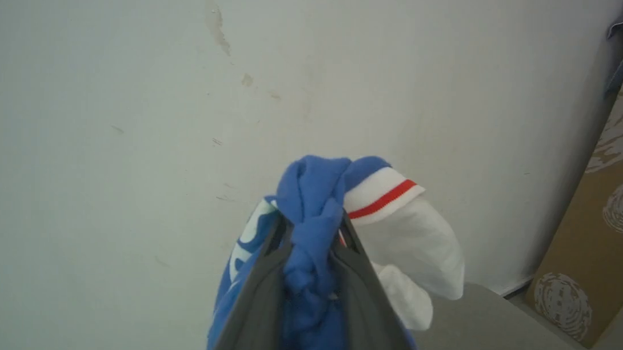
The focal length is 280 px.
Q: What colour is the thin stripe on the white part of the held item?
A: The stripe is red.
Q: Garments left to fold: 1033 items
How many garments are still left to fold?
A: 1033 items
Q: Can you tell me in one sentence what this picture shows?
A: A gripper holds up a bunched piece of fabric in front of a marked, pale wall, with a patterned panel off to the right.
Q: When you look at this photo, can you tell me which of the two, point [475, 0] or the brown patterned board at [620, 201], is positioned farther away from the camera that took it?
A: For point [475, 0] versus the brown patterned board at [620, 201], the deeper object is the brown patterned board at [620, 201].
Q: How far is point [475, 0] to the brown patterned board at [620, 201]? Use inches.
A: A straight line from point [475, 0] to the brown patterned board at [620, 201] would be 30.7 inches long.
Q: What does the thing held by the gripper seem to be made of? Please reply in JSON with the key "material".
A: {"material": "fabric"}
